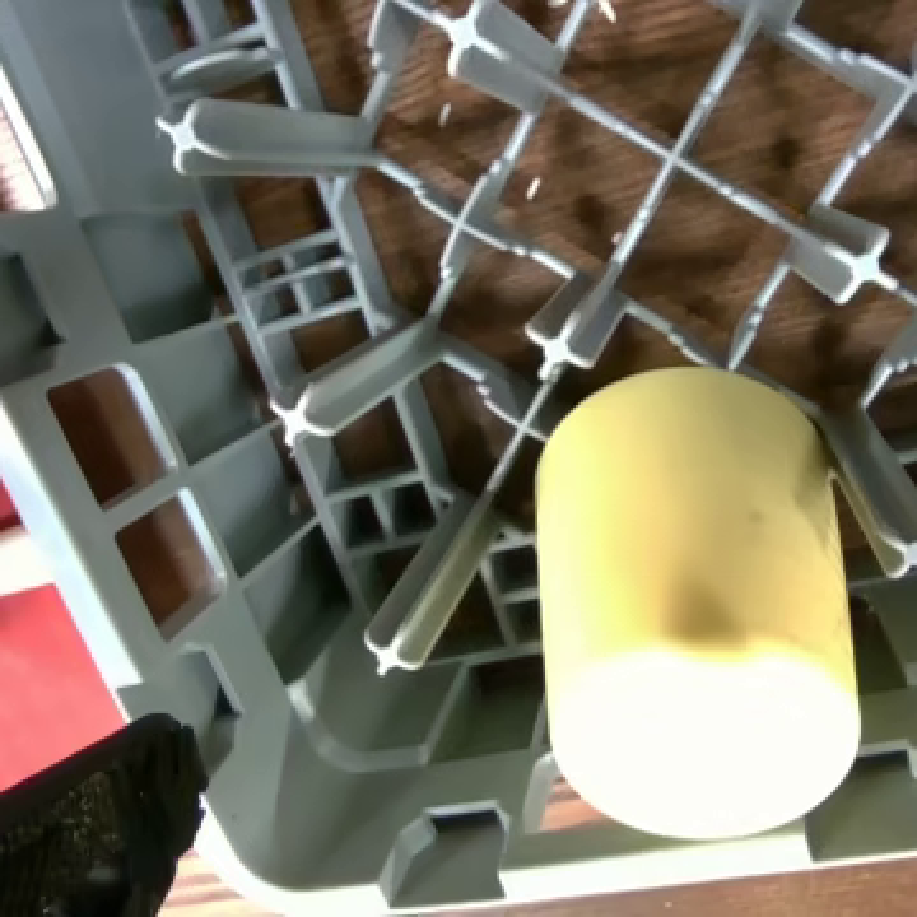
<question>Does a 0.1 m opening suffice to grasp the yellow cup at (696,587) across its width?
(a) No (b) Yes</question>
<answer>b</answer>
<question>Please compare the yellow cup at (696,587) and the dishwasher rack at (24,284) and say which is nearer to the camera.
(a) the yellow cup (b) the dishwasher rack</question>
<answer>a</answer>
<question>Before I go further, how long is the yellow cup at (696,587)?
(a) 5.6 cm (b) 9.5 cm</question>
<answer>b</answer>
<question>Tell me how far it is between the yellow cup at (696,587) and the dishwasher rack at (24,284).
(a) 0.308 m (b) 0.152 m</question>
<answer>b</answer>
